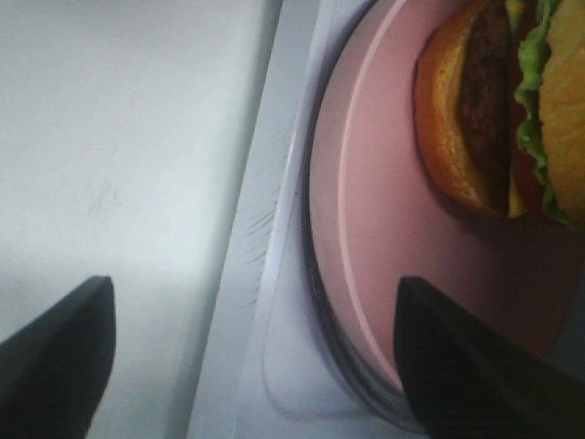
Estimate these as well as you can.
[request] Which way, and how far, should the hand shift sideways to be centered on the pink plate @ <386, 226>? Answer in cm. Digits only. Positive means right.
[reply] 5.9
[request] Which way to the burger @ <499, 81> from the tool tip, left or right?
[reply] right
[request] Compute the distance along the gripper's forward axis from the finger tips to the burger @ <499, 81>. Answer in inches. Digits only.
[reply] 3.8
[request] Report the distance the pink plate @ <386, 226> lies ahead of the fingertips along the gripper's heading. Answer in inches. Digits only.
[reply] 4.1
